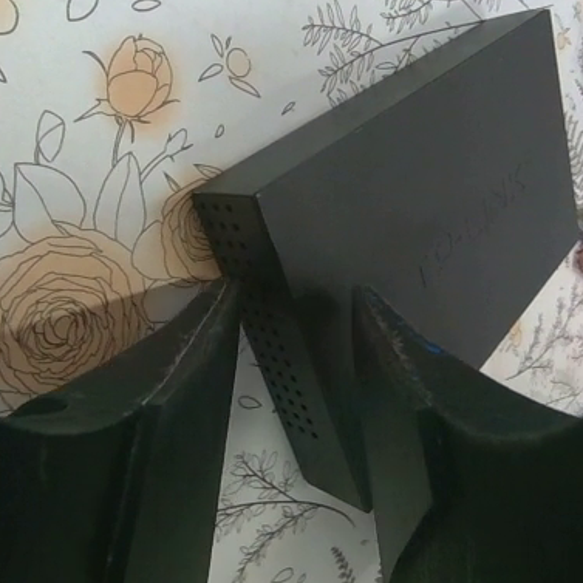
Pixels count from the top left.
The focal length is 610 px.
**Question:** To set a cup down right next to the fern-print cloth at pixel <61, 33>, which side of the image should it go on, left or right?
**Answer:** Left

**Question:** Going by the picture, should the dark grey switch box at pixel <426, 190> be shifted right or left to make it more off-centre?
**Answer:** Right

